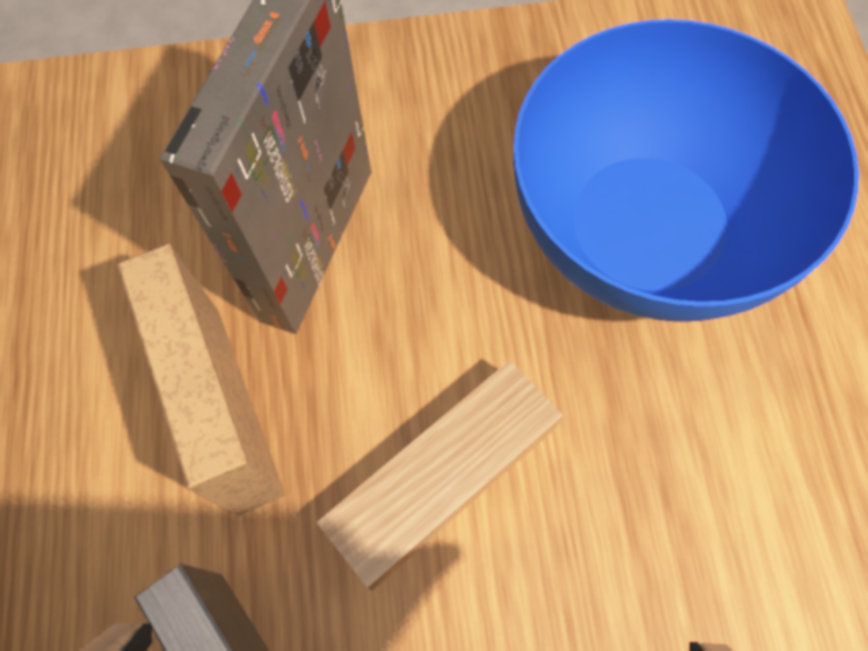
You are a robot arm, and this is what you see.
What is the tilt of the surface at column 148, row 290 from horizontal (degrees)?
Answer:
0
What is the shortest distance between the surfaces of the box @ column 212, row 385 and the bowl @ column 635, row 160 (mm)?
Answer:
100
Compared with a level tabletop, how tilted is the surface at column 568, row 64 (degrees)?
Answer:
85
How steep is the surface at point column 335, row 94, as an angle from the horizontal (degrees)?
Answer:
90
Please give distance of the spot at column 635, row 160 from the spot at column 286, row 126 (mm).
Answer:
138
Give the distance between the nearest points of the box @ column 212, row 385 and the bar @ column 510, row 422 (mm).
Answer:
16
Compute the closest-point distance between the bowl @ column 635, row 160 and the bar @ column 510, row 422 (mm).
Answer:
31
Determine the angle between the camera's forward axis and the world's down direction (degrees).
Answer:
22
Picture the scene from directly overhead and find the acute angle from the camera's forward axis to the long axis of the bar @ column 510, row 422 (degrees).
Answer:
53
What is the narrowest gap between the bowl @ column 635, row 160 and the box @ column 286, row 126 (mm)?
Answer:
52
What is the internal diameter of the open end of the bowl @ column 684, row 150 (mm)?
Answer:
100
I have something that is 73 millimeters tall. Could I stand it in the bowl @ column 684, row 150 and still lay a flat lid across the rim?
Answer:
no
